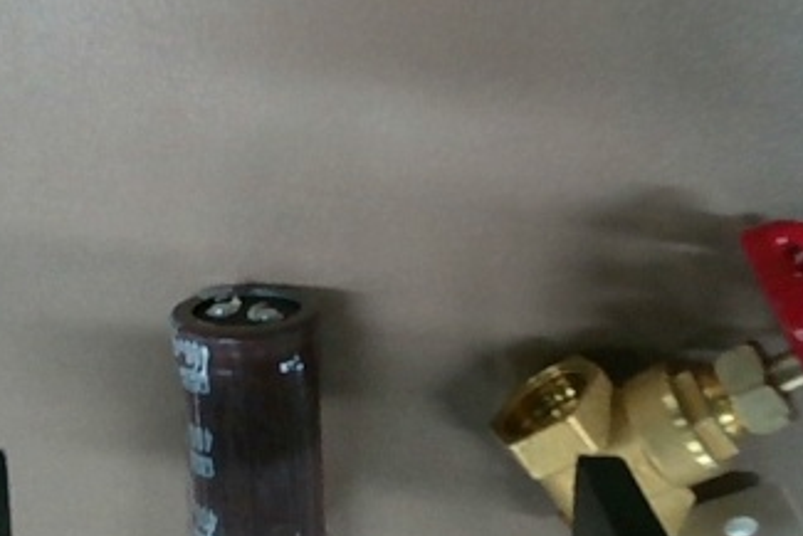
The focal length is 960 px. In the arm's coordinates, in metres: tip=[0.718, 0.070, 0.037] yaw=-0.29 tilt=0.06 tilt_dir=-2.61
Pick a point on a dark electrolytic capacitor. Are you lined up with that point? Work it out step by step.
Dark electrolytic capacitor: at (240, 337)
Where the gripper would land: (300, 459)
Offset right in the image ≈ -0.011 m
Offset up in the image ≈ 0.025 m
Image right, in the arm's axes = (cos(yaw), sin(yaw)) = (cos(-0.29), sin(-0.29)) = (0.958, -0.286)
Image up, in the arm's axes = (-sin(yaw), cos(yaw)) = (0.286, 0.958)
Move = offset right * image right + offset up * image up = -0.011 * (0.958, -0.286) + 0.025 * (0.286, 0.958) = (-0.003, 0.027) m
New position = tip + move = (0.718, 0.070) + (-0.003, 0.027) = (0.715, 0.097) m
Length of the move = sqrt((-0.003)^2 + 0.027^2) = 0.027 m
Lined up (within 0.02 m)? 0.027 >= 0.02, so no
